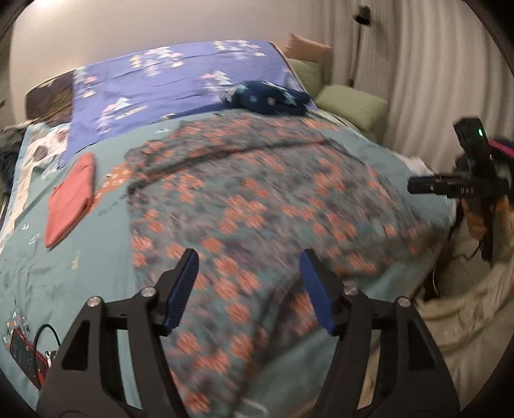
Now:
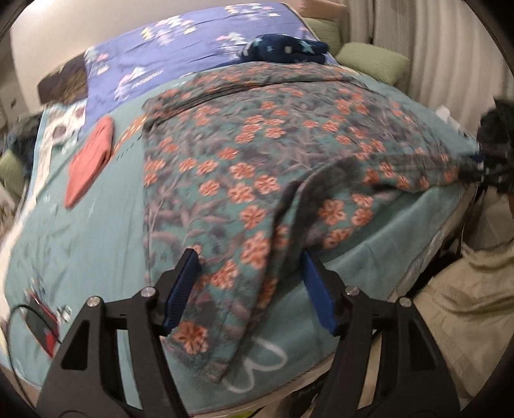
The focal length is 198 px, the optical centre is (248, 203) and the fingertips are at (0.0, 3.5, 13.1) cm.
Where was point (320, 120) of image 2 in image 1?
[299, 205]
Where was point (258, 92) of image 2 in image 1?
[240, 162]
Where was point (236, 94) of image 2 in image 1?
[218, 162]
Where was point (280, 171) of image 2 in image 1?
[261, 268]
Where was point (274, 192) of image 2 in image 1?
[255, 291]
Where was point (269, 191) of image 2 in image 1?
[250, 290]
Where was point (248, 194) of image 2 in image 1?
[233, 291]
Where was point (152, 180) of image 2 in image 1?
[140, 261]
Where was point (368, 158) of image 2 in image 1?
[340, 254]
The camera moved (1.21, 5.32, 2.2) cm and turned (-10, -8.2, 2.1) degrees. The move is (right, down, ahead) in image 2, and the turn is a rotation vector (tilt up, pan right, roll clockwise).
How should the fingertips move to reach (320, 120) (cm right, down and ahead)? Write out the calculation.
Same point in image 1: (299, 205)
Lens distortion: too large to triangulate
Depth by eye ≈ 20.0 cm
Right of the camera ≈ 8.2 cm
Down from the camera ≈ -9.4 cm
From the fingertips = (right, down, depth) - fingertips = (8.2, -9.4, 20.0) - (0.0, 3.5, 13.1) = (8.2, -12.9, 6.9) cm
Is that point where the fingertips would close? no
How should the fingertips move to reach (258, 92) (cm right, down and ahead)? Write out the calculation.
Same point in image 1: (240, 162)
Lens distortion: too large to triangulate
Depth by eye ≈ 27.4 cm
Right of the camera ≈ 1.6 cm
Down from the camera ≈ -17.2 cm
From the fingertips = (right, down, depth) - fingertips = (1.6, -17.2, 27.4) - (0.0, 3.5, 13.1) = (1.6, -20.7, 14.3) cm
Is that point where the fingertips would close? no
